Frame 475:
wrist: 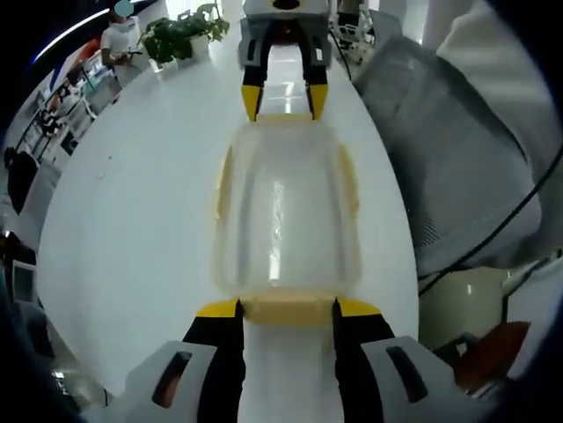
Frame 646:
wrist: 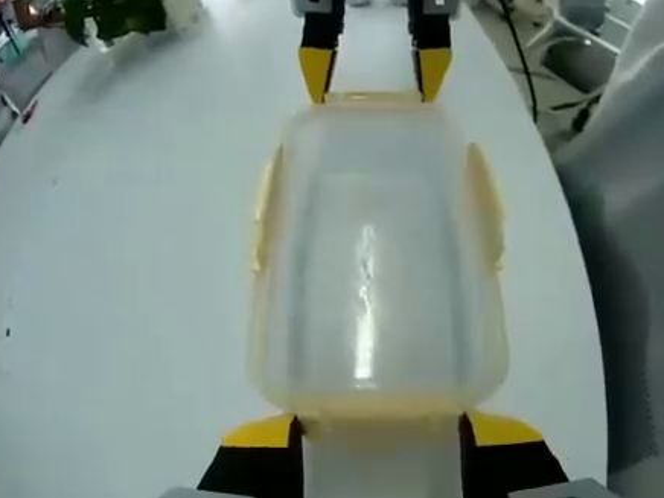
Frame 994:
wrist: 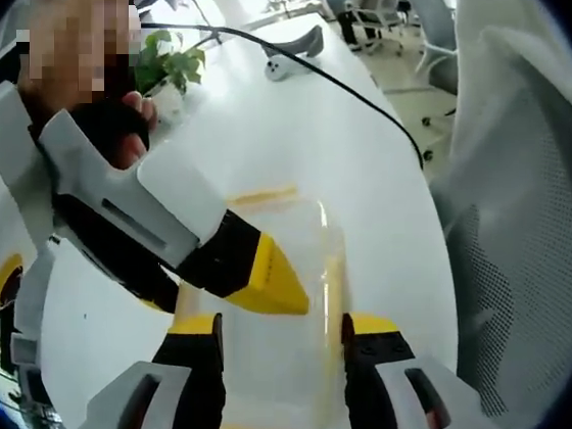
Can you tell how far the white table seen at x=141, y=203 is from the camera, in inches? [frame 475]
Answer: about 9 inches
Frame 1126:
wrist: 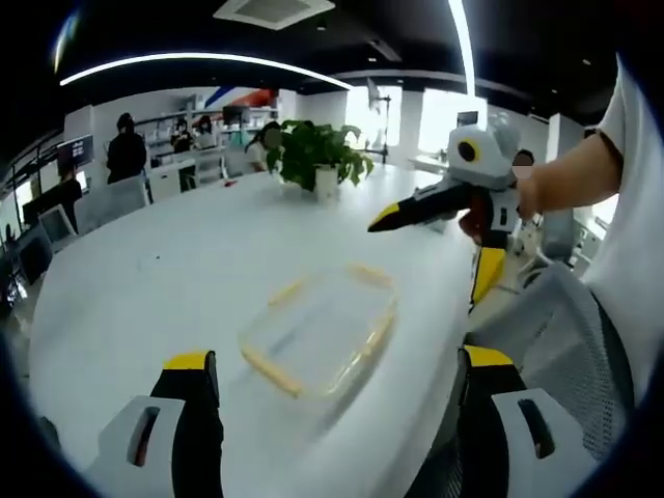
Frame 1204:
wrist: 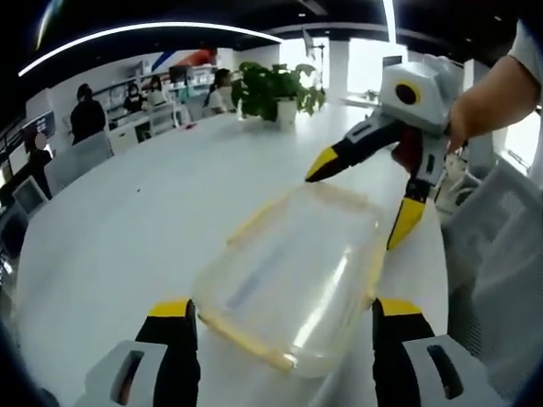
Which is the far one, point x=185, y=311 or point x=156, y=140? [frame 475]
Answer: point x=156, y=140
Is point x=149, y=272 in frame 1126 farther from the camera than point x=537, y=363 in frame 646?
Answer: yes
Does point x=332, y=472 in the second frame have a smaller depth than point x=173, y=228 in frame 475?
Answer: yes
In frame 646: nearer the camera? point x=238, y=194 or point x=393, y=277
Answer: point x=393, y=277
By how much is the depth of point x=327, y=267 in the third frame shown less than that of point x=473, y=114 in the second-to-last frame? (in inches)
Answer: 71 inches
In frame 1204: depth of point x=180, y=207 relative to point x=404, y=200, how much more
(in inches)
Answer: about 7 inches
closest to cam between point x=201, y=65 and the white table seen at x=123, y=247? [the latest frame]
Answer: the white table seen at x=123, y=247
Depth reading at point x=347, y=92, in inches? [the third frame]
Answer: about 13 inches
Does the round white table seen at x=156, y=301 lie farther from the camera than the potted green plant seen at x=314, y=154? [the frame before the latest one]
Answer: no
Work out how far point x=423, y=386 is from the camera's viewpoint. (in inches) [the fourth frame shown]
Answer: about 8 inches
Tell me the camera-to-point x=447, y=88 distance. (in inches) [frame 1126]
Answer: about 147 inches
